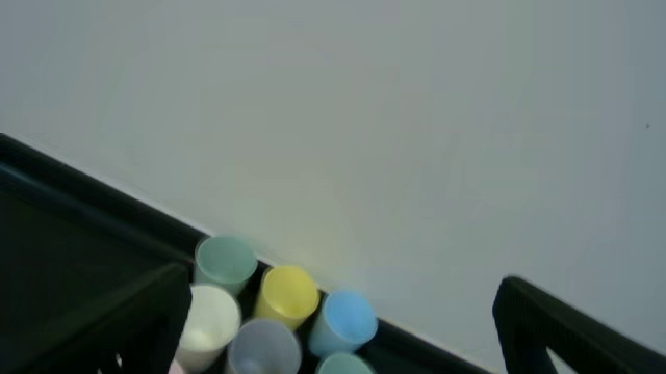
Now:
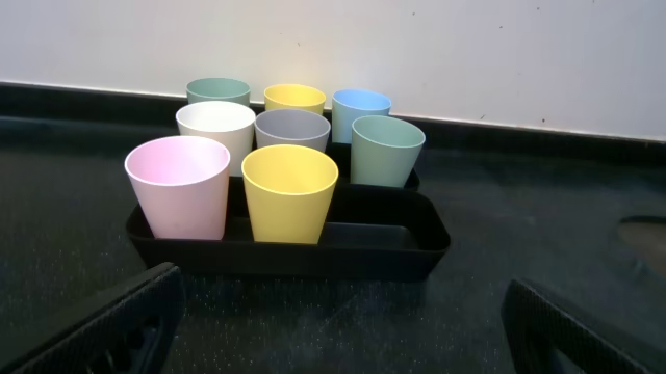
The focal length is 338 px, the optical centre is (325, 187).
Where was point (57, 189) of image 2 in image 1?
[52, 312]
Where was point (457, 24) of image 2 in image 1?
[468, 283]
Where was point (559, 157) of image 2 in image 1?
out of view
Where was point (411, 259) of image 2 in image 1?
out of view
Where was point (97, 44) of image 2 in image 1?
[146, 169]
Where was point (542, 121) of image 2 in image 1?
out of view
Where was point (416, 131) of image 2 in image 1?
out of view
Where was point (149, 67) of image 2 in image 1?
[182, 201]
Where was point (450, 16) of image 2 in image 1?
[463, 275]
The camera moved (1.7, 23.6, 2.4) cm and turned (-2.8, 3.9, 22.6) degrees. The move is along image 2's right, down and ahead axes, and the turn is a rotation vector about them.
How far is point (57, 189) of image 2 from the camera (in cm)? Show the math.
In image 1: (52, 312)
Lens distortion: small
With the camera's turn undone = (52, 312) rotated by (2.8, -3.9, -22.6) degrees = (89, 402)
Parallax in y = 402 - 189 = 213 px
Pixels from centre = 402 - 187 = 215 px
Depth = (focal length * move down - pixels from centre * move ahead) / parallax = (338 * 23.6 - 215 * 2.4) / 213 = (7976.8 - 516) / 213 = 7460.8 / 213 = 35.0 cm
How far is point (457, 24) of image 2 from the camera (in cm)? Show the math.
In image 1: (468, 283)
Lens distortion: small
With the camera's turn undone = (468, 283) rotated by (2.8, -3.9, -22.6) degrees = (463, 208)
Parallax in y = 208 - 24 = 184 px
Pixels from centre = 208 - 187 = 21 px
Depth = (focal length * move down - pixels from centre * move ahead) / parallax = (338 * 23.6 - 21 * 2.4) / 184 = (7976.8 - 50.4) / 184 = 7926.4 / 184 = 43.1 cm
